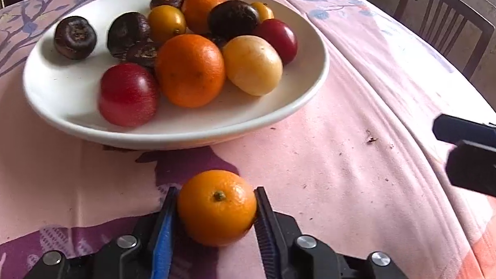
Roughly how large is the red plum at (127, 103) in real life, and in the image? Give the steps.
True span ≈ 3.7 cm
Endpoints: (125, 127), (132, 62)
Span in pixels = √((132 - 125)² + (127 - 62)²) = 65 px
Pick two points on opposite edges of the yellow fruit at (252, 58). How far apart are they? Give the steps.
True span ≈ 4.0 cm
Endpoints: (248, 35), (259, 96)
Span in pixels = √((259 - 248)² + (96 - 35)²) = 62 px
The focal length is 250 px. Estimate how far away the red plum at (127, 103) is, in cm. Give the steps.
Depth = focal length · true span / span in pixels = 250 · 3.7 / 65 = 14.2 cm
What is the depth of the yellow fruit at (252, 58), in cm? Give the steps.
Depth = focal length · true span / span in pixels = 250 · 4.0 / 62 = 16.1 cm
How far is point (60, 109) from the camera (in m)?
0.150
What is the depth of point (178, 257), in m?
0.113
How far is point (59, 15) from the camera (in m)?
0.301
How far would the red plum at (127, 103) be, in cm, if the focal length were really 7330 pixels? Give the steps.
Depth = focal length · true span / span in pixels = 7330 · 3.7 / 65 = 417.2 cm
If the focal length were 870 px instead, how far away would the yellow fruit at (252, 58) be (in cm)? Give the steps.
Depth = focal length · true span / span in pixels = 870 · 4.0 / 62 = 56.1 cm
